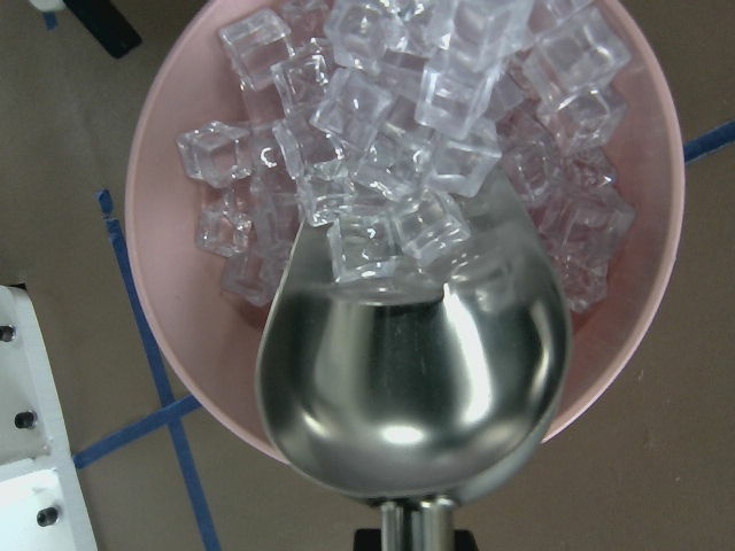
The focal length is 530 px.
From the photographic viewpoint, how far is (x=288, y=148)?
204 mm

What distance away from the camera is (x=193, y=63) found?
234mm

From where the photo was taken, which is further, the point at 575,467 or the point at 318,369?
the point at 575,467

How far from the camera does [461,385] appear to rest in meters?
0.126

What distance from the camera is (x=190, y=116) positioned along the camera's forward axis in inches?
9.51

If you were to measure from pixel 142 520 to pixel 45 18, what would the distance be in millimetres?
376

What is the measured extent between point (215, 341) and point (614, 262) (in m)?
0.165

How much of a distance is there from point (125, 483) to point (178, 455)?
0.141ft

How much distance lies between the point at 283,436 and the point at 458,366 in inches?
1.92

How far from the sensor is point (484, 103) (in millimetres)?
184

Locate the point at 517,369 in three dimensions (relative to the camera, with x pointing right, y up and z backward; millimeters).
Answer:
(37, -23, -131)

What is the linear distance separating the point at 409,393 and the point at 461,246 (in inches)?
1.87

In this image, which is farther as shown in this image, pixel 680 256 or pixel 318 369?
pixel 680 256

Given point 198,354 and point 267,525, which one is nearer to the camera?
point 198,354

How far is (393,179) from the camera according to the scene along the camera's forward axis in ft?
0.578

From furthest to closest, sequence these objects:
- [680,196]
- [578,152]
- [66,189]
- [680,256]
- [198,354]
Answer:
[66,189] > [680,256] > [198,354] > [578,152] > [680,196]

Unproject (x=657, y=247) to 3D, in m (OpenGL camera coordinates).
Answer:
(0.097, 0.009, -0.179)

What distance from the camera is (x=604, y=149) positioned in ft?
0.651

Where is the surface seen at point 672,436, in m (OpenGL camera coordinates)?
(0.134, -0.072, -0.234)

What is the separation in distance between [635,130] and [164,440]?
0.973 ft

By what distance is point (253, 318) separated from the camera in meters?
0.244

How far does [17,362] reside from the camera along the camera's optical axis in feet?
1.158

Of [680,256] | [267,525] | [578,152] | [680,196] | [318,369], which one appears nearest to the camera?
[318,369]
